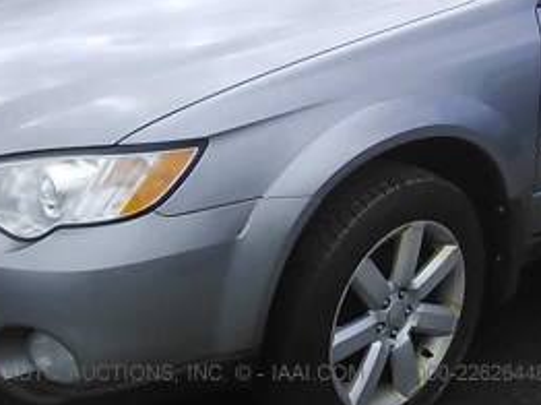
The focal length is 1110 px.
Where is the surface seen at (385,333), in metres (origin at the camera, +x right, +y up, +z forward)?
(0.31, -0.35, 2.98)

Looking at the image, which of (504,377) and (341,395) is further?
(504,377)

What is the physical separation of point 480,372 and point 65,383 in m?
1.38

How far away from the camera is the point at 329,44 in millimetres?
2889

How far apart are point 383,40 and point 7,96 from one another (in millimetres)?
957

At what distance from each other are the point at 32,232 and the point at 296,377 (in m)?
0.73

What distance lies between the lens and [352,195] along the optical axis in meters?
2.81

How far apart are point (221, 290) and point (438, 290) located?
78 cm

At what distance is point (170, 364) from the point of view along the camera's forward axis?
2631mm

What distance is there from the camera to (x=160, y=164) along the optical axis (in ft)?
8.44

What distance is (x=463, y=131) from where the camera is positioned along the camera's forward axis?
9.63ft

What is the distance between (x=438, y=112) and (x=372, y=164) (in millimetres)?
224

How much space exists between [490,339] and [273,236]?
1329 mm

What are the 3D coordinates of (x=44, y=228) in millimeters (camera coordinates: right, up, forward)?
(-499, -55, 2571)

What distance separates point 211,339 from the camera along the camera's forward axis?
2.64 m

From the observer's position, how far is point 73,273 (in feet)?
8.27

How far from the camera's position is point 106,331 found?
2556mm

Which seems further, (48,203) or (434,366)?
(434,366)

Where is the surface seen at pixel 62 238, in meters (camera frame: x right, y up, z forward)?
(-0.45, -0.08, 2.55)

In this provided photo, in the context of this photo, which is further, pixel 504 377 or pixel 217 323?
pixel 504 377

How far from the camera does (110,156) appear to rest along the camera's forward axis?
2.58 meters
